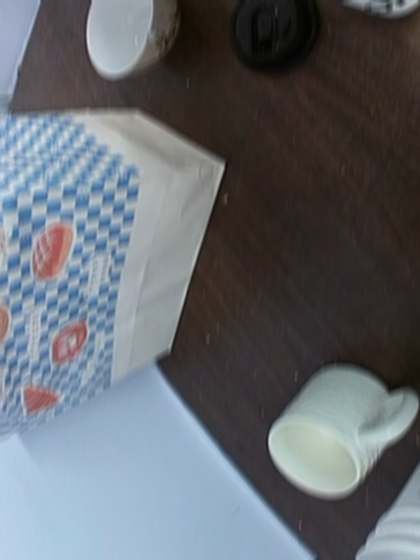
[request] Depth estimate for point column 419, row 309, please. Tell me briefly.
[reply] 0.300 meters or so.
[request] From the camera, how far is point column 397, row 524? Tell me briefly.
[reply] Roughly 0.232 meters.
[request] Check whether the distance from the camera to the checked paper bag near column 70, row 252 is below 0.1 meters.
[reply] no
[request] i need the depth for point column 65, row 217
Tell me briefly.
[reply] Depth: 0.288 meters.
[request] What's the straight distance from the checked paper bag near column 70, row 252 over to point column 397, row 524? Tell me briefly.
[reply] approx 0.324 meters
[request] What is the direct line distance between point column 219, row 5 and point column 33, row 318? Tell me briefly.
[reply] My estimate is 0.335 meters.
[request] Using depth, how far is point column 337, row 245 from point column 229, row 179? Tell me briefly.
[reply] Straight line: 0.128 meters.
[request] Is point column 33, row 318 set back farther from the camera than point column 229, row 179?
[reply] no
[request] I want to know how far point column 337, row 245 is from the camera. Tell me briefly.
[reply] Around 0.333 meters.
